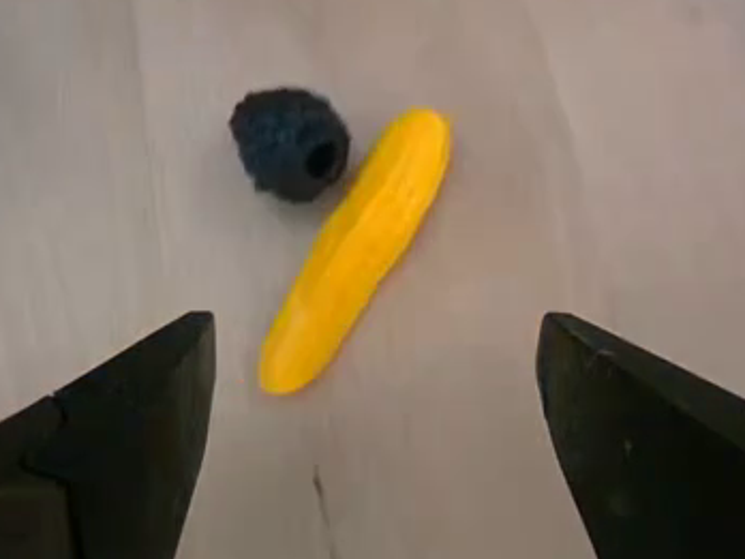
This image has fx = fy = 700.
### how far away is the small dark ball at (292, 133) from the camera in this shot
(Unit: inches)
5.3 in

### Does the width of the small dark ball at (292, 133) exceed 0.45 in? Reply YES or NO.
YES

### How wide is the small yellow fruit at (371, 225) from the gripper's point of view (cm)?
1.5 cm

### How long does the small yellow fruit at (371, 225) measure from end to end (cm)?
6.5 cm

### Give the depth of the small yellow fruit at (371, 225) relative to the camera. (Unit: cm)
13.5 cm

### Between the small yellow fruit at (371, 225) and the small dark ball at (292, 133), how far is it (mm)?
24 mm

